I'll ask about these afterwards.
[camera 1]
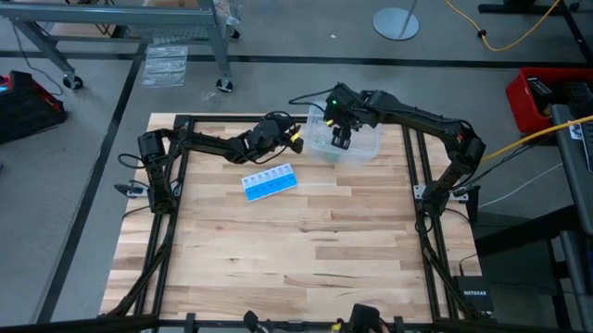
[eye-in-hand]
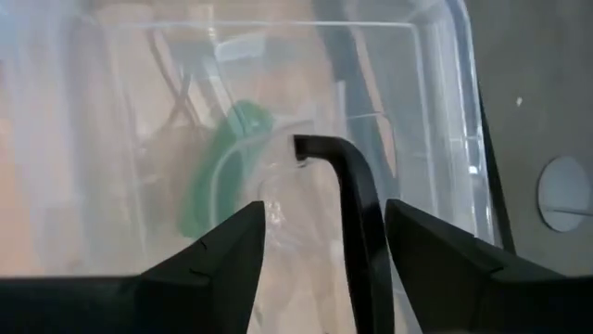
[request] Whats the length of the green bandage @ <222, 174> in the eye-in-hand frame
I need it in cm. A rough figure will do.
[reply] I'd guess 13 cm.
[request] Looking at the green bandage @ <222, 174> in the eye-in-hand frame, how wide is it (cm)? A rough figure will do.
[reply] That'd be about 4 cm.
